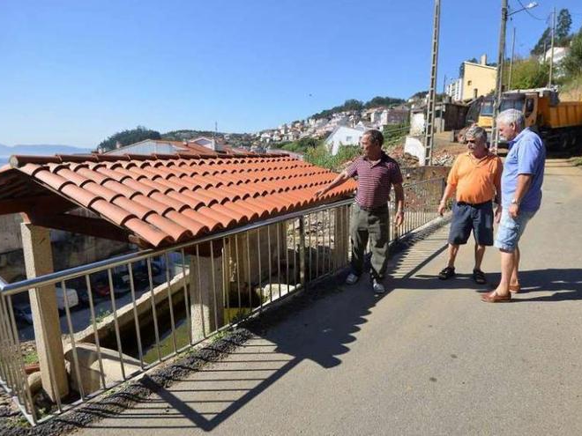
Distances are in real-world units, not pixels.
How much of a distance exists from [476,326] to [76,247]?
26835 millimetres

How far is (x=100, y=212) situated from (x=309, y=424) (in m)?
2.09

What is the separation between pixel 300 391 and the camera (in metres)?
2.65

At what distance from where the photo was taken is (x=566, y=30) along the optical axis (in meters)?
69.5

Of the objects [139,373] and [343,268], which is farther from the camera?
[343,268]

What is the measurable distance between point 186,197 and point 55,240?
80.2ft

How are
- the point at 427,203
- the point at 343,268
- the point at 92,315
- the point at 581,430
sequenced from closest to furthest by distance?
the point at 581,430 < the point at 92,315 < the point at 343,268 < the point at 427,203

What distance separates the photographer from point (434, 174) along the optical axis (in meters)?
11.0

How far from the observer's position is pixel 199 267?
3762 millimetres

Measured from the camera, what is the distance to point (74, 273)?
2.51 metres

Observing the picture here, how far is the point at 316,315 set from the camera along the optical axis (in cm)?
381

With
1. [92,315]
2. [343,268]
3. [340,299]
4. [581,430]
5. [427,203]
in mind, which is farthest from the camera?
[427,203]

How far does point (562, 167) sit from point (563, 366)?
16.9 metres

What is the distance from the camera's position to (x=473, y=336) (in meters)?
3.27

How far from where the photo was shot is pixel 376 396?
2566 millimetres

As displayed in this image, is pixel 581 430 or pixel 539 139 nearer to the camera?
pixel 581 430

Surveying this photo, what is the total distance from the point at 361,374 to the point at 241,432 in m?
0.96

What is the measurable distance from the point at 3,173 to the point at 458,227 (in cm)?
445

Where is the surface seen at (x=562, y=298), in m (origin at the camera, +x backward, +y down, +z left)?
(-3.93, 0.84, -2.84)

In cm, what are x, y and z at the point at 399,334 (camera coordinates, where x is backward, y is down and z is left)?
(-338, 102, -95)

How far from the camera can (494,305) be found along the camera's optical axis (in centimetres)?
384

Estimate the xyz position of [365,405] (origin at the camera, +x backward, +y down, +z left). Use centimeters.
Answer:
(-249, 121, -48)

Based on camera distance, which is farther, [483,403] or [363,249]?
[363,249]
